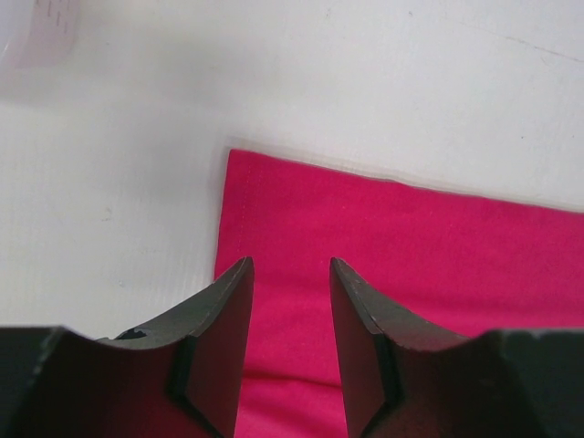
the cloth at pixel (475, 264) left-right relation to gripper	right
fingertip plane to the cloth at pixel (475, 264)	5.5 centimeters
